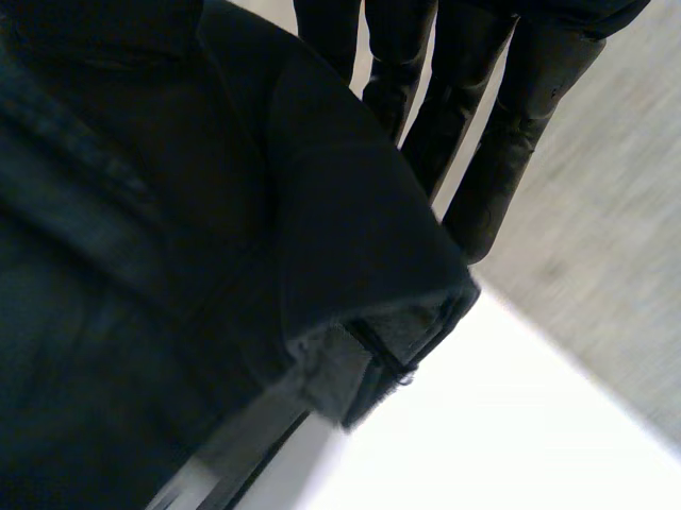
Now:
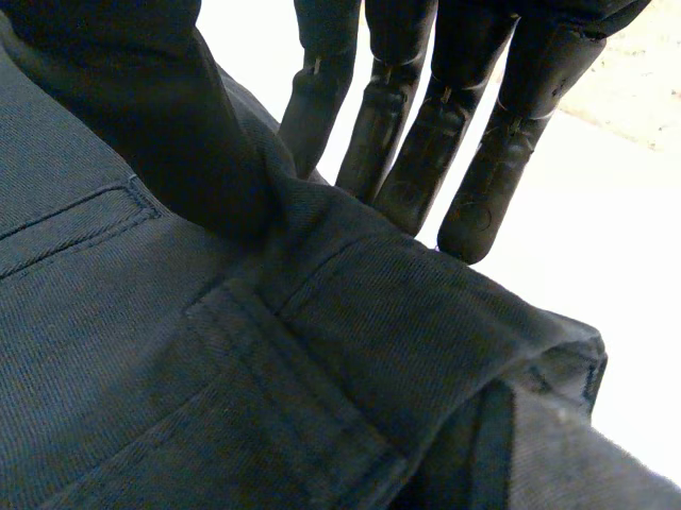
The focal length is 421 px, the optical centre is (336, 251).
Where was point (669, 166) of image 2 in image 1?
[526, 331]
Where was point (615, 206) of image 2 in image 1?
[476, 367]
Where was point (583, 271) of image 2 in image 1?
[437, 430]
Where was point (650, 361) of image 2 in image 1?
out of view
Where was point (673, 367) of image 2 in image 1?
out of view
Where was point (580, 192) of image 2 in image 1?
[449, 346]
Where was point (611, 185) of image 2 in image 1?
[477, 344]
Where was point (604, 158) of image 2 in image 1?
[476, 314]
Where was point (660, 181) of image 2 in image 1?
[517, 346]
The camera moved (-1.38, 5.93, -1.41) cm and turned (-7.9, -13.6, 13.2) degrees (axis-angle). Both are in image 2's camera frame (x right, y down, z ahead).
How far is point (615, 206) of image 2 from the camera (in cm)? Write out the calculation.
Same point in image 1: (476, 367)
Lens distortion: small
Corrected for the turn = (476, 367) rotated by (7.9, 13.6, -13.2) degrees = (613, 267)
Parallax in y = 267 - 206 = 61 px
Pixels from centre = 267 - 251 = 16 px
Depth = (focal length · move down - pixels from centre · move ahead) / parallax = (421 · 5.93 - 16 · (-1.41)) / 61 = (2496.53 - (-22.56)) / 61 = 2519.09 / 61 = 41.3 cm
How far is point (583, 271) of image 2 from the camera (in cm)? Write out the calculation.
Same point in image 1: (437, 430)
Lens distortion: small
Corrected for the turn = (437, 430) rotated by (7.9, 13.6, -13.2) degrees = (578, 339)
Parallax in y = 339 - 271 = 68 px
Pixels from centre = 339 - 251 = 88 px
Depth = (focal length · move down - pixels from centre · move ahead) / parallax = (421 · 5.93 - 88 · (-1.41)) / 68 = (2496.53 - (-124.08)) / 68 = 2620.61 / 68 = 38.5 cm
